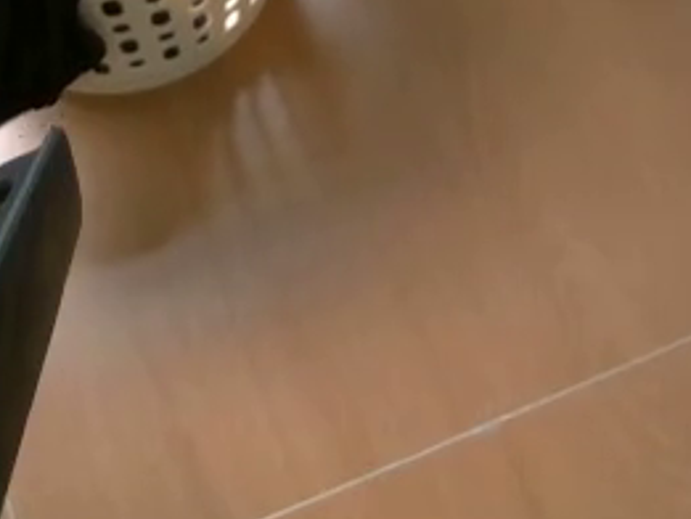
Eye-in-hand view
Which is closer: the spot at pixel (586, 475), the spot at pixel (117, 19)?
spot at pixel (117, 19)
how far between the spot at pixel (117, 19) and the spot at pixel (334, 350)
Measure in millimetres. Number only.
324
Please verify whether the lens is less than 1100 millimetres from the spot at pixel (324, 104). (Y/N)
Y
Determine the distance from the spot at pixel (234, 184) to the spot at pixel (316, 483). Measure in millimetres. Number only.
272
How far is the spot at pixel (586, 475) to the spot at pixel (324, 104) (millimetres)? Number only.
400
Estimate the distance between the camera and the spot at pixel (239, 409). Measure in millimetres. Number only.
726
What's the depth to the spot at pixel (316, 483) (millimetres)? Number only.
710
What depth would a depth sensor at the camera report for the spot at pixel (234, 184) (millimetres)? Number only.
782
